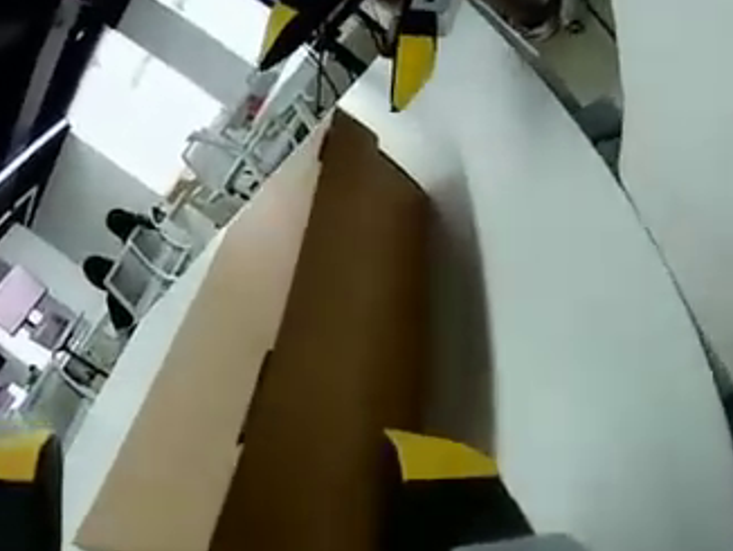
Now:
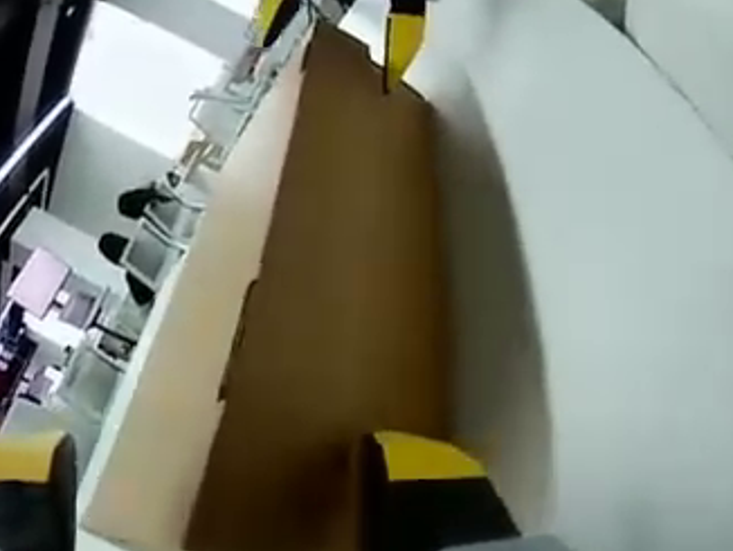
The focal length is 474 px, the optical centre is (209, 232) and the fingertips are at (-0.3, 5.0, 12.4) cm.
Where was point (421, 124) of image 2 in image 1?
[414, 208]
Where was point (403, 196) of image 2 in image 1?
[395, 277]
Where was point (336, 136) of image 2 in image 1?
[345, 223]
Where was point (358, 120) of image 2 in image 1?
[364, 207]
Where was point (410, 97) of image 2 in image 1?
[409, 187]
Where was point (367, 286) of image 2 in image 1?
[361, 356]
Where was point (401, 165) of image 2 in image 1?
[397, 248]
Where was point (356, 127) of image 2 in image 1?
[361, 213]
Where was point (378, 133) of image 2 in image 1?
[380, 220]
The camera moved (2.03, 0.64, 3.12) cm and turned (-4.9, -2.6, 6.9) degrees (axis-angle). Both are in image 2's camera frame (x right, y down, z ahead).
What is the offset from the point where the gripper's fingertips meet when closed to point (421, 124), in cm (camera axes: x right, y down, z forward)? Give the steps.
Match in image 1: (414, 208)
Lens distortion: too large to triangulate
Depth by eye: about 27.1 cm
Right of the camera: about 13.3 cm
Down from the camera: about -6.7 cm
From the fingertips = (right, down, depth) - fingertips = (13.3, -6.7, 27.1) - (-0.3, 5.0, 12.4) = (13.6, -11.7, 14.7) cm
Between the fingers? no
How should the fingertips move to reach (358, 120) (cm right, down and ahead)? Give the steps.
Match in image 1: (364, 207)
Lens distortion: too large to triangulate
Depth by eye: about 22.7 cm
Right of the camera: about 7.5 cm
Down from the camera: about -5.6 cm
From the fingertips = (right, down, depth) - fingertips = (7.5, -5.6, 22.7) - (-0.3, 5.0, 12.4) = (7.8, -10.6, 10.3) cm
Between the fingers? no
